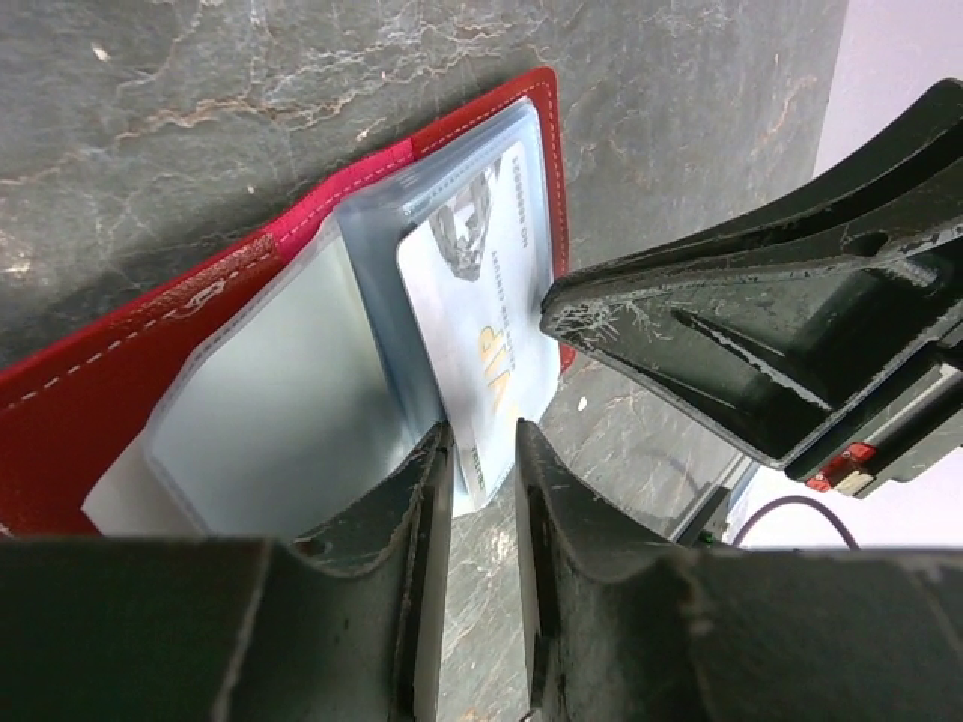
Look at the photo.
From the gripper's fingertips, what is the position of the white VIP credit card, in millimeters? Axes: x right, y down, z forward. (-1, -38, -10)
